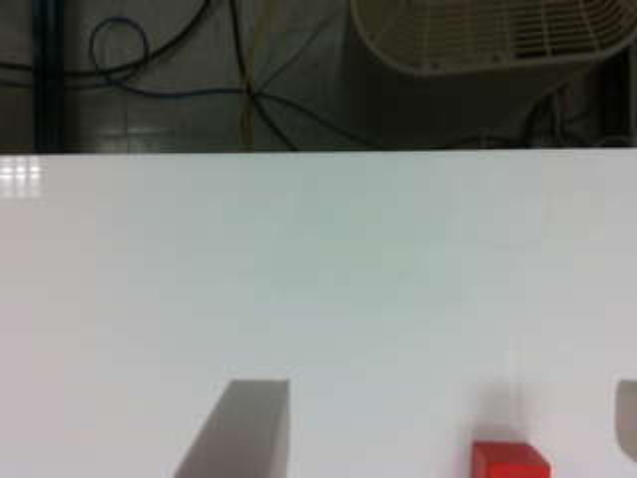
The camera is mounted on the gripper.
Find the depth of the solid red block at 510,459. Answer in a sentence.
Answer:
The camera depth at the solid red block at 510,459 is 0.276 metres.
Find the depth of pixel 321,439. Tell me briefly.
Answer:
The camera depth at pixel 321,439 is 0.298 metres.
Find the depth of pixel 550,112. Tell me briefly.
Answer:
The camera depth at pixel 550,112 is 1.228 metres.
Find the depth of pixel 574,297. Tell me briefly.
Answer:
The camera depth at pixel 574,297 is 0.301 metres.
Find the depth of pixel 14,156. Tell me briefly.
Answer:
The camera depth at pixel 14,156 is 0.299 metres.
Find the depth of pixel 452,303. Tell me briefly.
Answer:
The camera depth at pixel 452,303 is 0.300 metres.
Depth to pixel 225,339, please. Tell me briefly.
Answer:
From the lens, pixel 225,339 is about 0.299 metres away.
